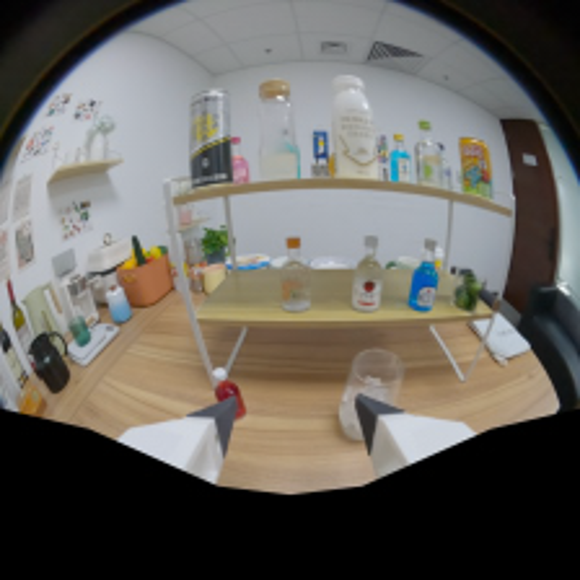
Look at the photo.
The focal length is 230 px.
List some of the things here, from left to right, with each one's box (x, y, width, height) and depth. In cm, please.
1. orange basket: [117, 254, 56, 54]; 64.9 cm
2. two-tier wooden shelf: [163, 179, 352, 204]; 34.4 cm
3. black drink can: [189, 88, 44, 98]; 21.2 cm
4. green potted plant: [202, 225, 26, 39]; 141.5 cm
5. small red bottle: [212, 368, 34, 51]; 29.2 cm
6. clear jar with lid: [259, 80, 41, 101]; 22.1 cm
7. clear glass liquor bottle: [280, 238, 31, 75]; 28.1 cm
8. white bottle: [331, 75, 47, 104]; 19.5 cm
9. clear glass cup: [339, 350, 65, 90]; 27.2 cm
10. clear glass liquor bottle: [352, 236, 31, 75]; 26.9 cm
11. blue liquor bottle: [409, 238, 29, 73]; 26.6 cm
12. clear glass liquor bottle: [414, 119, 29, 67]; 19.5 cm

